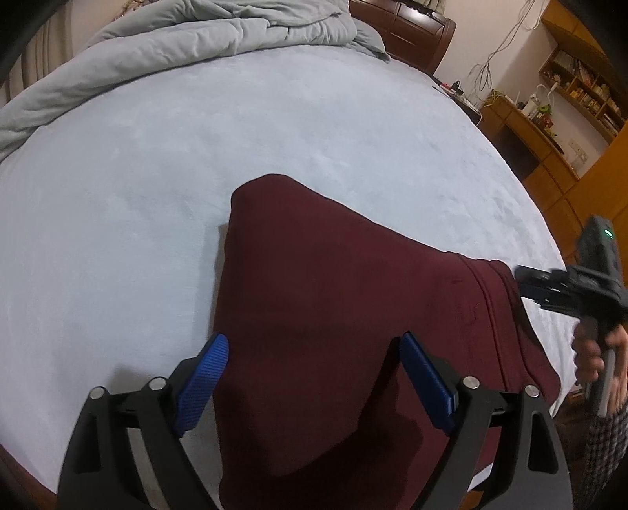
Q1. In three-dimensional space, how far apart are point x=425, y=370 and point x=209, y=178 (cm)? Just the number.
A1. 25.3

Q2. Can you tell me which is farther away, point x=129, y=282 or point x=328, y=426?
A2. point x=129, y=282

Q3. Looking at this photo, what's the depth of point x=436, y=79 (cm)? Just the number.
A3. 124.7

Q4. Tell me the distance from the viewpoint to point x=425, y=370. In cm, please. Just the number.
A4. 8.7

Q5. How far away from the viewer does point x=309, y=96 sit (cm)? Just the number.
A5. 41.5

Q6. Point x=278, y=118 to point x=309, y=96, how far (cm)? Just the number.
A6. 14.7

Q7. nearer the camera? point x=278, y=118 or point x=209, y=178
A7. point x=209, y=178

